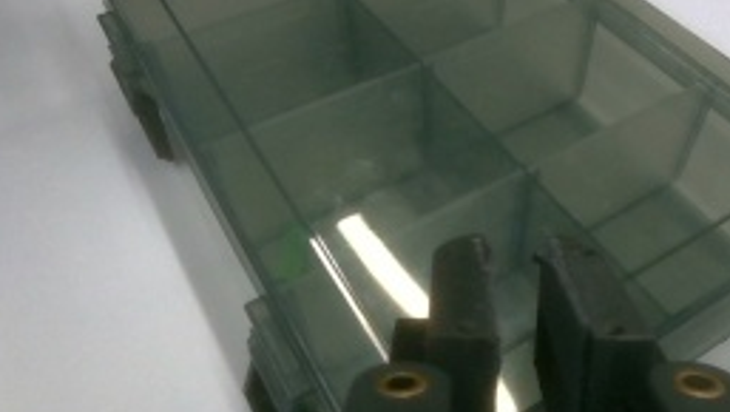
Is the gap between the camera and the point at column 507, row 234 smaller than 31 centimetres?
Yes.
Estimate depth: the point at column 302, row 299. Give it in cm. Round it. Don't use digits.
Eleven centimetres.
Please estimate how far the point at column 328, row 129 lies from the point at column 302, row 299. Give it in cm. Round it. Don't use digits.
Seven centimetres.
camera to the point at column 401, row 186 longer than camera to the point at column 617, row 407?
Yes.
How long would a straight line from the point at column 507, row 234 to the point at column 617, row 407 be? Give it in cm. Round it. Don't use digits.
Nine centimetres.
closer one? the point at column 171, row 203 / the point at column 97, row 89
The point at column 171, row 203.
